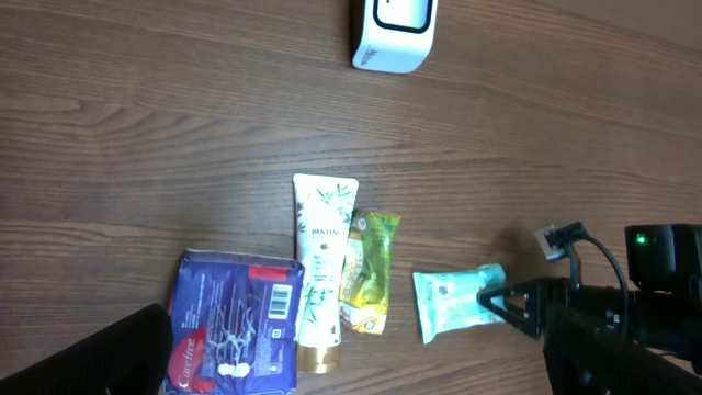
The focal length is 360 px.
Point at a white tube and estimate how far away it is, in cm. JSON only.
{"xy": [325, 193], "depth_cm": 41.2}
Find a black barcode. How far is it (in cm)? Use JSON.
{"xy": [281, 294], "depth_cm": 35.1}
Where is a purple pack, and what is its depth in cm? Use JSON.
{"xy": [235, 301], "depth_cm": 33.5}
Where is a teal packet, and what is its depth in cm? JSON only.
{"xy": [452, 311], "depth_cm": 45.9}
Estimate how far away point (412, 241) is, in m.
0.46
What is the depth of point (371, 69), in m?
0.46
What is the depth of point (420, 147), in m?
0.47
